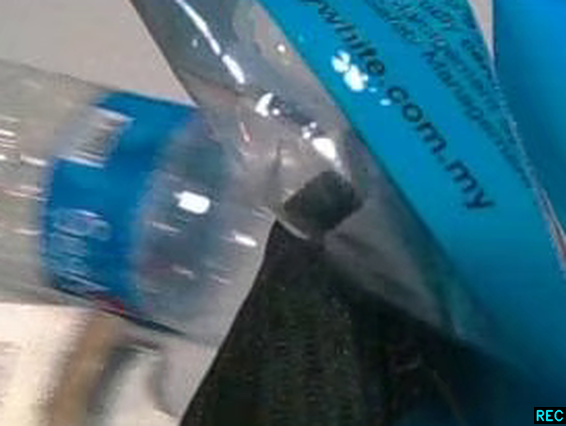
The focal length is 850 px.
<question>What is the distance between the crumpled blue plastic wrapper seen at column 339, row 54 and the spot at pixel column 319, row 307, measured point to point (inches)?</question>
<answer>about 0.8 inches</answer>
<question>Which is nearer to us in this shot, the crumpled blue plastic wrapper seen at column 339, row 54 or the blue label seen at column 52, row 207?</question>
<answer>the crumpled blue plastic wrapper</answer>
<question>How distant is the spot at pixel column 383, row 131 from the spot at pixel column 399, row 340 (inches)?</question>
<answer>about 0.7 inches</answer>
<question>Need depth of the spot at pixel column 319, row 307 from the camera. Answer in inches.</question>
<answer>about 2.7 inches</answer>
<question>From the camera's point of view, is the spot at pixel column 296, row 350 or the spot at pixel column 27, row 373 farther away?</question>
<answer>the spot at pixel column 27, row 373</answer>
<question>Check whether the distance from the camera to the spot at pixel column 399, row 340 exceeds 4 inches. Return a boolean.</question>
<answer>false</answer>
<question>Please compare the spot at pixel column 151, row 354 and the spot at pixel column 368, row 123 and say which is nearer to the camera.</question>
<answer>the spot at pixel column 368, row 123</answer>
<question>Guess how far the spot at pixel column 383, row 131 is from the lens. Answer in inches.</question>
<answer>about 2.5 inches</answer>
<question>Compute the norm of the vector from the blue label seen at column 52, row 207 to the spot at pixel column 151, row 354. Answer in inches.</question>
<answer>about 1.7 inches</answer>
